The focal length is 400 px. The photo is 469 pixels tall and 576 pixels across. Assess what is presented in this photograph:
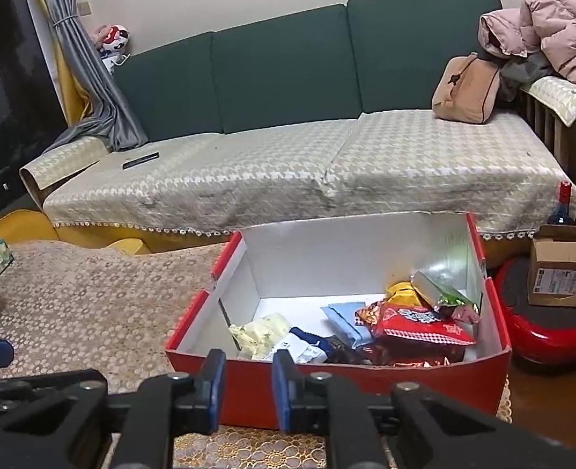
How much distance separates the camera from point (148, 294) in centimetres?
61.4

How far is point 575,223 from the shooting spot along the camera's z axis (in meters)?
0.913

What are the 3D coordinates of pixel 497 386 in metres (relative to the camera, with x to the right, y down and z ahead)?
(0.165, 0.112, 0.261)

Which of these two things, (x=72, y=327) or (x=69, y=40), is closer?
(x=72, y=327)

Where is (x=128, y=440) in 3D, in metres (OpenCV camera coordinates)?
(-0.028, 0.037, 0.061)

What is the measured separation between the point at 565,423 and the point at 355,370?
0.817 meters

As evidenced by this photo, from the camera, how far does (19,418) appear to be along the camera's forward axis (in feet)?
0.206

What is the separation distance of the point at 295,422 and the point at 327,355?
0.292 m

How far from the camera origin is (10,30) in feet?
5.638

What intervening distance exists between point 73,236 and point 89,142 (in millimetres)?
557

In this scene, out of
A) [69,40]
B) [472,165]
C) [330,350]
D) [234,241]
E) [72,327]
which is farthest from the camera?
[69,40]

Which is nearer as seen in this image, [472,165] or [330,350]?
[330,350]

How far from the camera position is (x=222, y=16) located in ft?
5.695

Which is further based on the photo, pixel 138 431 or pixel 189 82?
pixel 189 82

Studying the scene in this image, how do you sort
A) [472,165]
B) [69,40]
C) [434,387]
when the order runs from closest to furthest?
1. [434,387]
2. [472,165]
3. [69,40]

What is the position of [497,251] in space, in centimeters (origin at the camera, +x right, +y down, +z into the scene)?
(59.4, 3.7, 101.8)

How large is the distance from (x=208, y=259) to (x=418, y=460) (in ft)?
2.065

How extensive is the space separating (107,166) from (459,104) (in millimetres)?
1517

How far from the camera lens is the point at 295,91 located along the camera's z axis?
1.625m

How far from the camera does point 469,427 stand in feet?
0.233

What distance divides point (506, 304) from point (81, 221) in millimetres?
1571

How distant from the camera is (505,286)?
94.3cm

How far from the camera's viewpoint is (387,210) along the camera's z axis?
41.85 inches
